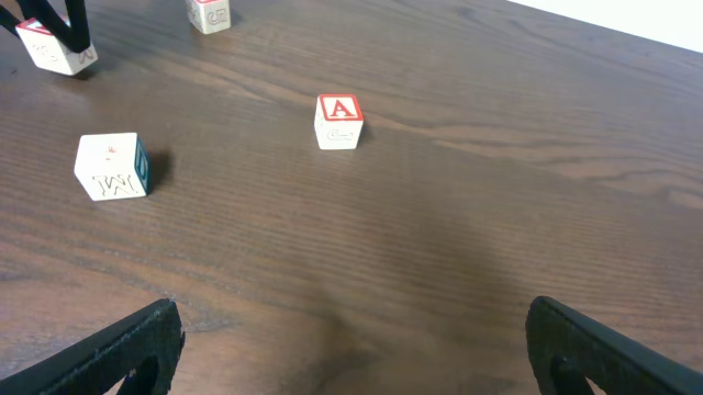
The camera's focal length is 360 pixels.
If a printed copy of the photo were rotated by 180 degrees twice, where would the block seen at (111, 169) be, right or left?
left

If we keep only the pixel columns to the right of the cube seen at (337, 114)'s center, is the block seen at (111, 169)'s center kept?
no

